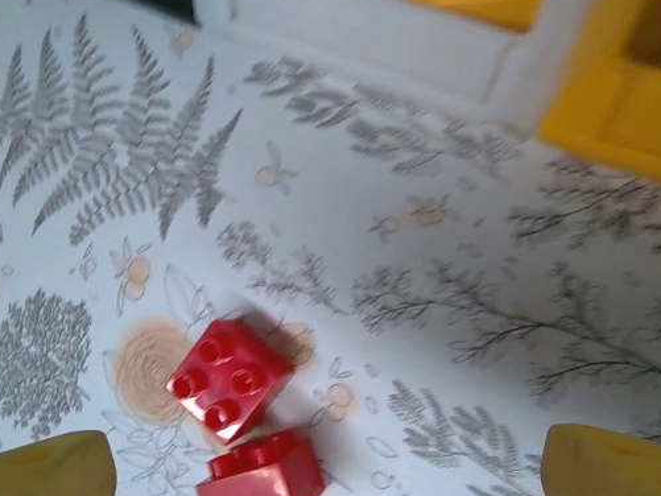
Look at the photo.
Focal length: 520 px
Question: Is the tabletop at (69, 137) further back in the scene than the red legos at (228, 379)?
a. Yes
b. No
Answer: a

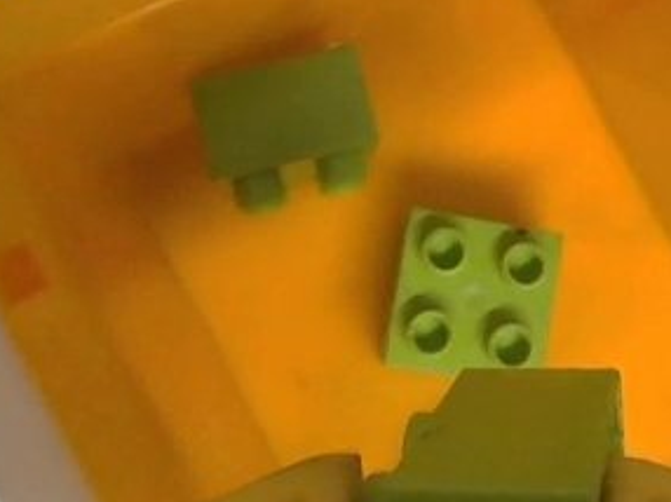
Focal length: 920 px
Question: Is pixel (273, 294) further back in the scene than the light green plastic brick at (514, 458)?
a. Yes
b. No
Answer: a

